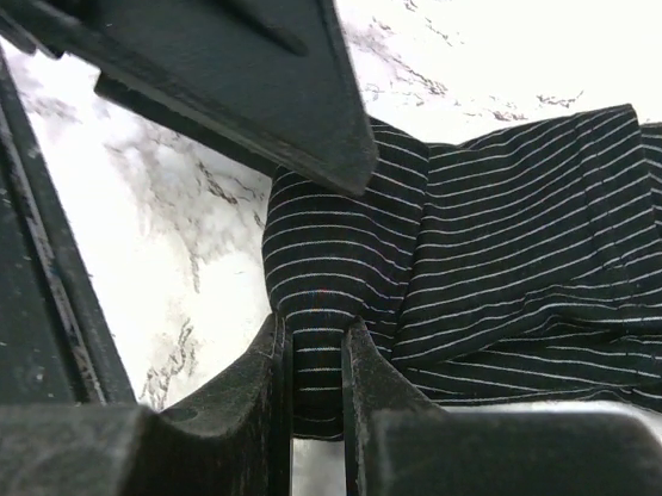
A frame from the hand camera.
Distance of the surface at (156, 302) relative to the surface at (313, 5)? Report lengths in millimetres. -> Around 133 mm, point to point.
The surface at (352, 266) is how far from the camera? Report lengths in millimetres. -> Approximately 142 mm.
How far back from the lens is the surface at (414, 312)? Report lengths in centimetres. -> It's about 15.7 cm away.
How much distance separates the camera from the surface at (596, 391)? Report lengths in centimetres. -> 14.3 cm or so.
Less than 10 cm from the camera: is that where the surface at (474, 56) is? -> no
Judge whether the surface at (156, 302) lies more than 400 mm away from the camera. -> no
